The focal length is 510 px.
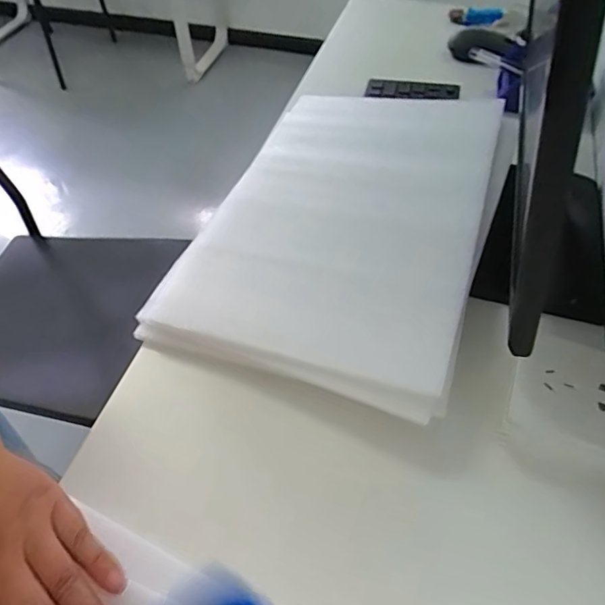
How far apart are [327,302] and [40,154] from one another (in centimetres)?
222.5

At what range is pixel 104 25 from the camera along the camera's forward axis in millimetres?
2251

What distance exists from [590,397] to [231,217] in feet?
1.141

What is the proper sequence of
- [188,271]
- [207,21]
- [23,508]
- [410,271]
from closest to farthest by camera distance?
1. [23,508]
2. [410,271]
3. [188,271]
4. [207,21]

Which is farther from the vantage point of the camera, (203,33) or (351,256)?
(203,33)

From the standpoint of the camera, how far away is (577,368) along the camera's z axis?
0.387 m

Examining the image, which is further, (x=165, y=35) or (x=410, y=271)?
(x=165, y=35)

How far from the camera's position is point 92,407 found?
778 mm

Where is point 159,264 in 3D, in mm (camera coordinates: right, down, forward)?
(-265, -70, 935)

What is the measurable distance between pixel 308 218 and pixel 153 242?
562 millimetres

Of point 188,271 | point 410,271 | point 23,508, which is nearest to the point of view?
point 23,508

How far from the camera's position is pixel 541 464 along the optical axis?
0.385 meters

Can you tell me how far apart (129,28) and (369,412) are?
237.0 centimetres

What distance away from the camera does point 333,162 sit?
53.7 cm

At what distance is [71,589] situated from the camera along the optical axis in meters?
0.268

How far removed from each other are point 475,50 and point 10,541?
714 mm

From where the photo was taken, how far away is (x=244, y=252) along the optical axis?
1.551 ft

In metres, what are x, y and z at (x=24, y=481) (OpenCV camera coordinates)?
(-0.165, 0.106, 0.301)

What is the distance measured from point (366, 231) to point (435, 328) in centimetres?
11.8

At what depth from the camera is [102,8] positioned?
220.1 cm

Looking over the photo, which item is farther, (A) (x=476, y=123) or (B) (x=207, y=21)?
(B) (x=207, y=21)

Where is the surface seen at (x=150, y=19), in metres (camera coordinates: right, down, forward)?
(-0.636, -1.186, 2.125)

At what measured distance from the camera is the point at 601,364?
38.5 cm
